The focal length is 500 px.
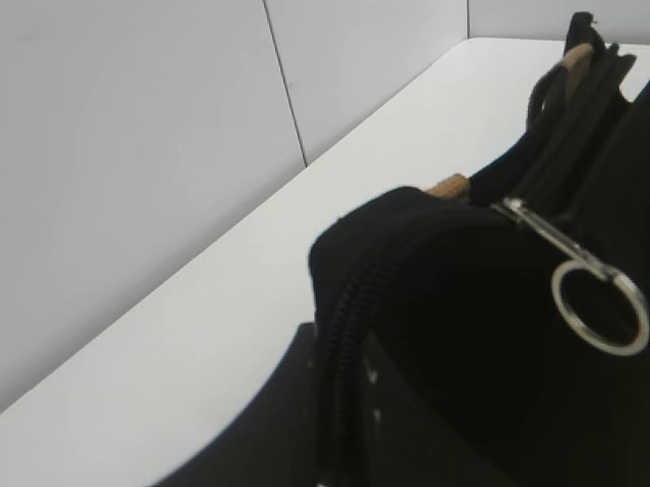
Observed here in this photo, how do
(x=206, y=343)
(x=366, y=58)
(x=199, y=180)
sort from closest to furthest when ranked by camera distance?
1. (x=206, y=343)
2. (x=199, y=180)
3. (x=366, y=58)

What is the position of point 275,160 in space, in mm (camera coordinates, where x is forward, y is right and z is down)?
(559, -55, -74)

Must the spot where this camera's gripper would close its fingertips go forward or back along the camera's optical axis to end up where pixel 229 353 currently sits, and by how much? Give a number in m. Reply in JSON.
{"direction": "forward", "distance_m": 0.260}

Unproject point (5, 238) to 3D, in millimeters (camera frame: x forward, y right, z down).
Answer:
(371, -235, 9)

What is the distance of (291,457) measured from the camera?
0.067 m

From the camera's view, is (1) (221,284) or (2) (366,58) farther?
(2) (366,58)

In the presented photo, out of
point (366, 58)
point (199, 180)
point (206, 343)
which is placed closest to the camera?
point (206, 343)

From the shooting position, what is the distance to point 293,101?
0.554 meters

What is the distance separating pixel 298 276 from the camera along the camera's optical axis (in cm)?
43.1

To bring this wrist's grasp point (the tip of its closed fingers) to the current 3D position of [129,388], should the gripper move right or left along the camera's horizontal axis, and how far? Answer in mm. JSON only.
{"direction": "left", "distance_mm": 147}

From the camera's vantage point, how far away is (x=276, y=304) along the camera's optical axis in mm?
412

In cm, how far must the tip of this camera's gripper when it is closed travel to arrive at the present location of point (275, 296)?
30.3

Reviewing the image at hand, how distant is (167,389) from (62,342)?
0.404 feet

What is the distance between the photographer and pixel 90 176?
407 millimetres

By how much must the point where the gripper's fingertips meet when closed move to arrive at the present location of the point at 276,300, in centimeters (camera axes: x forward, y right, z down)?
(29.5, -4.2, 3.0)

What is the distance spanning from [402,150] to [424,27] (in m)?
0.241

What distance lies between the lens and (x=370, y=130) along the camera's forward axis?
61.3cm

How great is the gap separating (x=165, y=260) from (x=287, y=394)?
1.390 feet

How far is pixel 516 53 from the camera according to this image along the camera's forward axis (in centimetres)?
69.9

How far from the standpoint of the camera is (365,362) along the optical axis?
96mm

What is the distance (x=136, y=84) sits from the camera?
0.417 metres

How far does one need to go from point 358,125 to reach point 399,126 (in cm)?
6.4

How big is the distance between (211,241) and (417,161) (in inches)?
9.23

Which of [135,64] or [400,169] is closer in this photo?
[135,64]

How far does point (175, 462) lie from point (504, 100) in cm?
51.5

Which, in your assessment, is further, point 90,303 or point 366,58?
point 366,58

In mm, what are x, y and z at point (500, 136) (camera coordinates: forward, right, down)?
(542, 189, -98)
